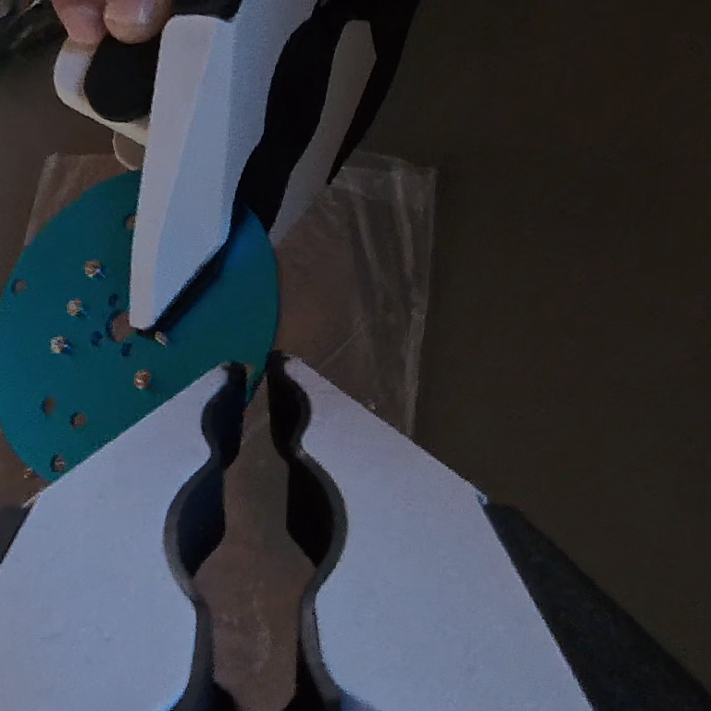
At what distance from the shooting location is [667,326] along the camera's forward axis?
0.24 m

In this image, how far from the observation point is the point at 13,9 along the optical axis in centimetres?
33.0

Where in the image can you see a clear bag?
[349, 259]

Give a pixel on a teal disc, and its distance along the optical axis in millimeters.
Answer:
[70, 375], 170 millimeters

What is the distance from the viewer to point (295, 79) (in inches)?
7.54

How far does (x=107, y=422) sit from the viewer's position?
164 millimetres

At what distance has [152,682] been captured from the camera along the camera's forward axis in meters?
0.07

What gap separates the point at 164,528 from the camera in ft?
0.29

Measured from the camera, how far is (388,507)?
3.76 inches
